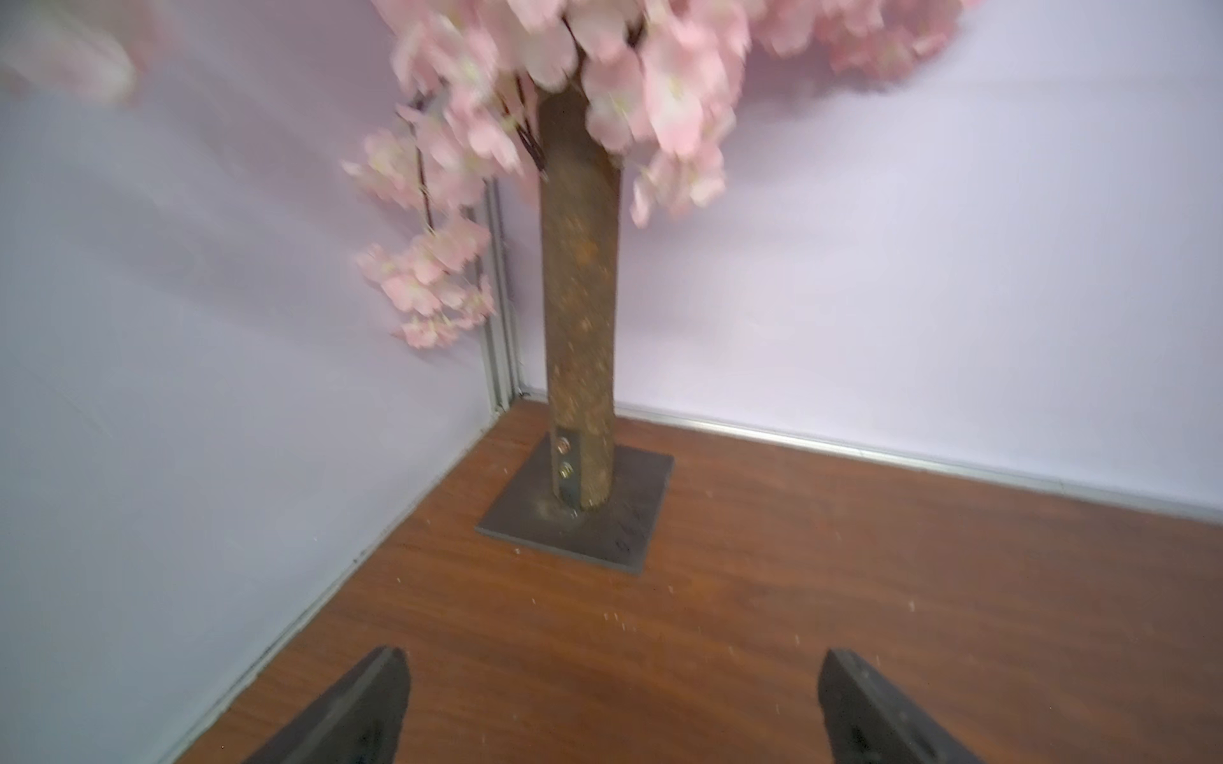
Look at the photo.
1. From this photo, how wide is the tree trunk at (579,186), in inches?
1.9 inches
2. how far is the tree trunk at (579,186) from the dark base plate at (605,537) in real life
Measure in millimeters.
234 millimeters
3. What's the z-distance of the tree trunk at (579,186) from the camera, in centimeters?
24.4 centimeters
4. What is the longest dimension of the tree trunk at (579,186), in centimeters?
27.2 centimeters
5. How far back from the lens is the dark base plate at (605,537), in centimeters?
33.9 centimeters
